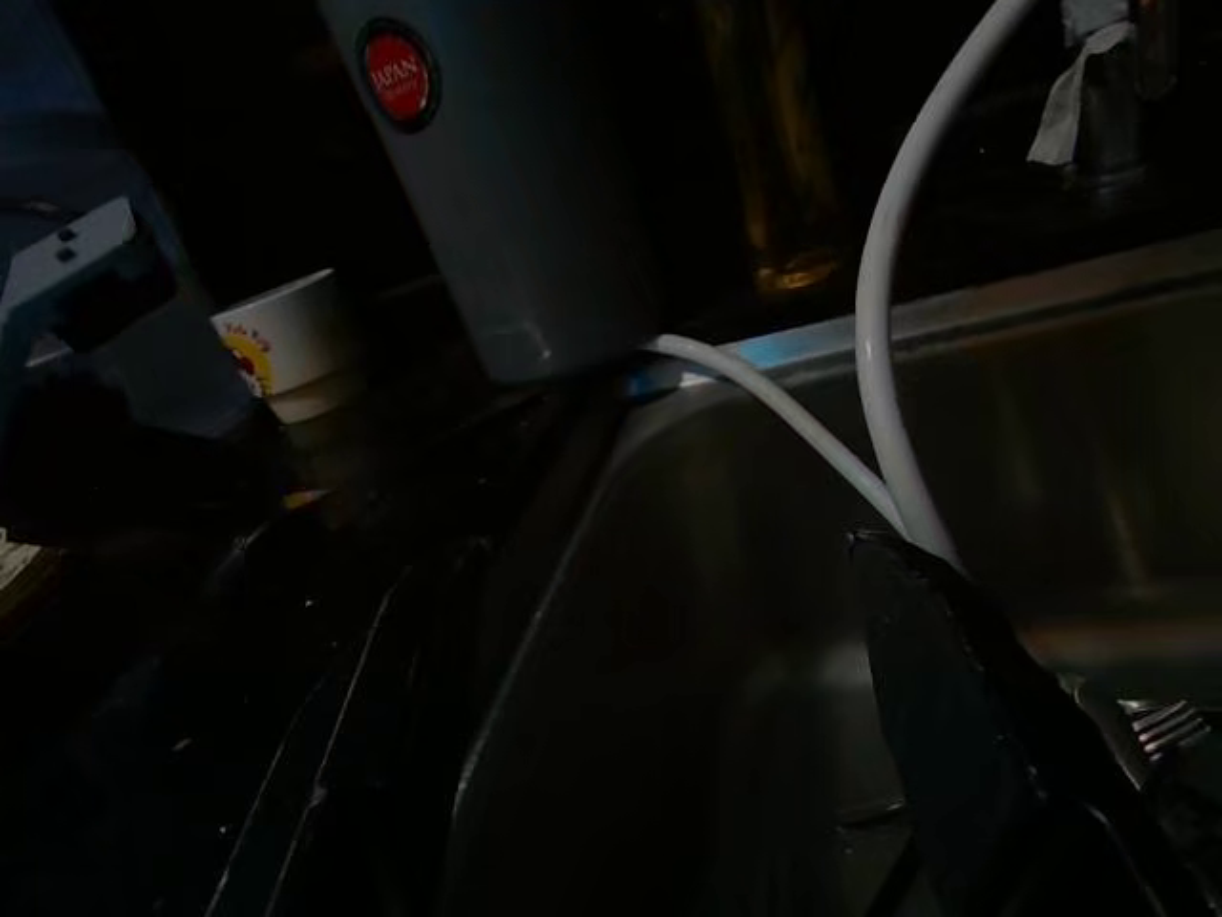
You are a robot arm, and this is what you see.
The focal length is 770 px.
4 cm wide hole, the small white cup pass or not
No.
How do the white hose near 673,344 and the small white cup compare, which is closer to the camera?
Should be the white hose.
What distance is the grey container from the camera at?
The depth is 36.3 cm.
